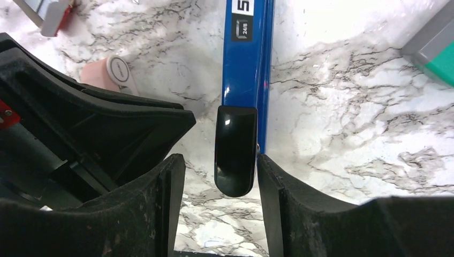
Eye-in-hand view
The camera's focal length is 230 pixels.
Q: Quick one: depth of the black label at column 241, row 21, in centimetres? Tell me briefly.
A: The distance from the camera to the black label at column 241, row 21 is 13.7 cm.
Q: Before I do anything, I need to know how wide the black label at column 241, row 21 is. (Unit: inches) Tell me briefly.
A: The width across the black label at column 241, row 21 works out to 0.5 in.
